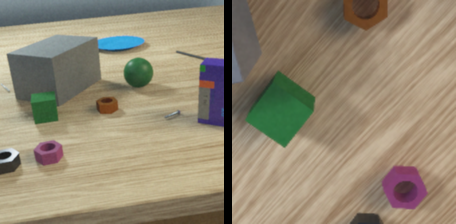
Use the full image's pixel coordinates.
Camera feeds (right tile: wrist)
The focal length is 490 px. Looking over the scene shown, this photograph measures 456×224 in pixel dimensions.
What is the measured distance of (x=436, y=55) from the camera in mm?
395

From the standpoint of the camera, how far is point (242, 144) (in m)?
0.414

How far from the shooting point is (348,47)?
391 mm

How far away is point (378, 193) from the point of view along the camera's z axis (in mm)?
432

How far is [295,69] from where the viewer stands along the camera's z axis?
1.297 feet
